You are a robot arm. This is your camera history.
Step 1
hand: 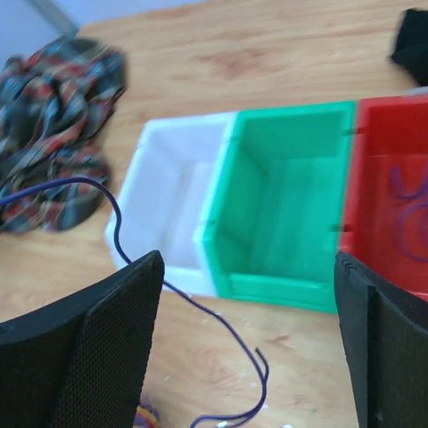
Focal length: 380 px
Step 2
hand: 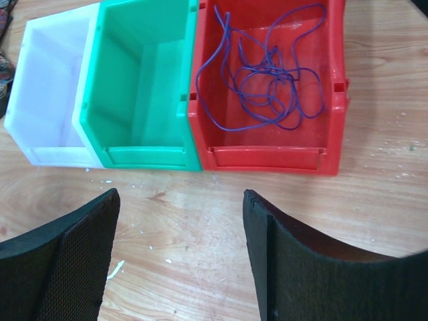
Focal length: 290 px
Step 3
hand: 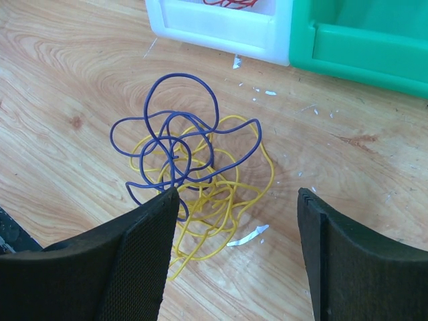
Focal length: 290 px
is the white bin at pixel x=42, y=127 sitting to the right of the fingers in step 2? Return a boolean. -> false
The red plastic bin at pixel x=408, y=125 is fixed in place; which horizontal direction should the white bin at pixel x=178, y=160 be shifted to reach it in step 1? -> right
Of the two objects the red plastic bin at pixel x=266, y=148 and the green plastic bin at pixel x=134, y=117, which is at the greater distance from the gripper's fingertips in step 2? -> green plastic bin
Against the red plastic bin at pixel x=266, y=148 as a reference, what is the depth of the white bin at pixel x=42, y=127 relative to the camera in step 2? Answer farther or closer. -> farther
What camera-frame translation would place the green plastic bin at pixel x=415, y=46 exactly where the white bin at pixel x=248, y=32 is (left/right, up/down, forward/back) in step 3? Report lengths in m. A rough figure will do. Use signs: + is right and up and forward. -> [-0.09, 0.03, 0.04]
